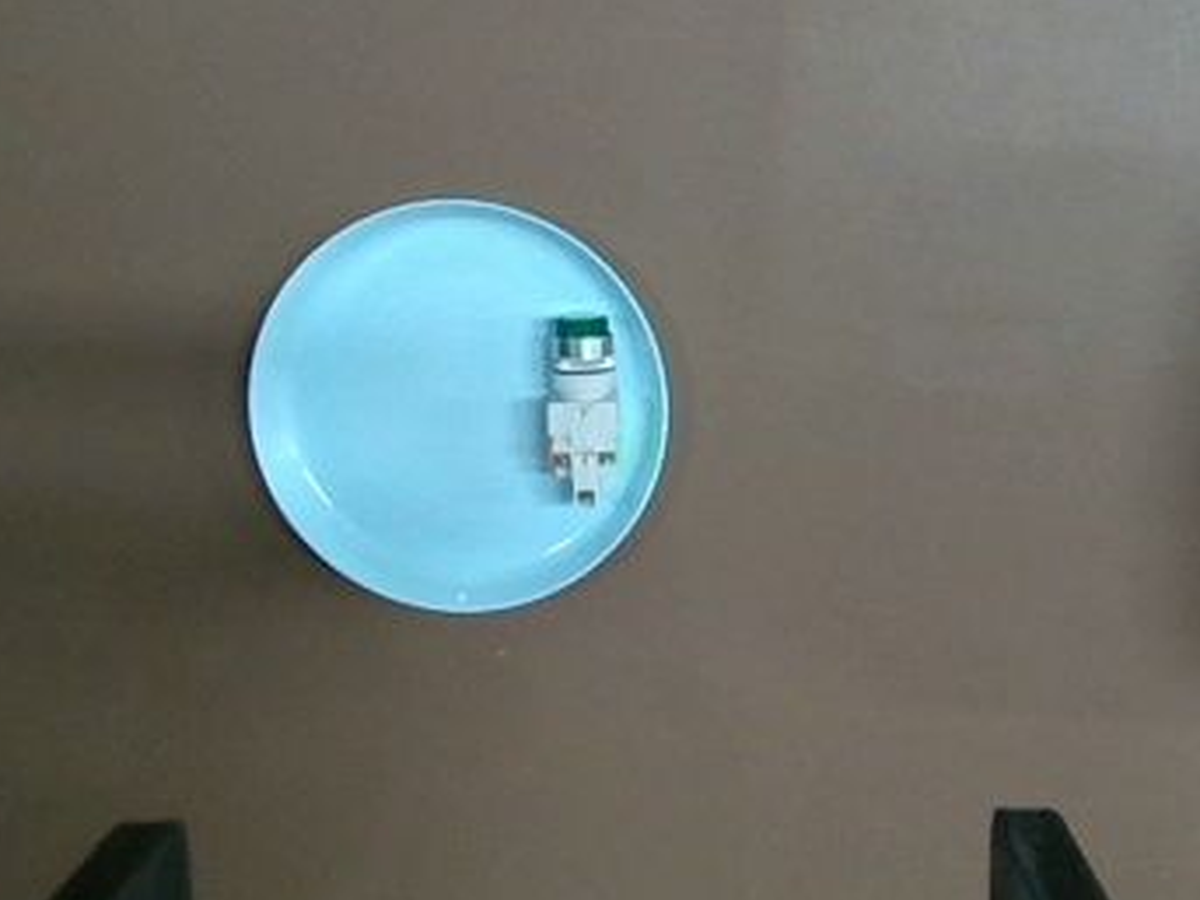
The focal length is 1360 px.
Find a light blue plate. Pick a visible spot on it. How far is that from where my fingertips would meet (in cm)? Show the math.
Where the fingertips would meet: at (598, 847), depth ~ 16.4 cm
Light blue plate: at (404, 337), depth ~ 60.6 cm
Forward = object depth - fingertip depth = 60.6 - 16.4 = 44.2 cm
Right of the fingertips ~ -11.4 cm
Down from the fingertips ~ -6.1 cm
Total distance = sqrt(forward**2 + right**2 + down**2) = sqrt(44.2**2 + (-11.4)**2 + (-6.1)**2) = 46.1 cm
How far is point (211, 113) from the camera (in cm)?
59.6
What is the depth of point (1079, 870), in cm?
13.4
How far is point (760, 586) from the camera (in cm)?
62.5
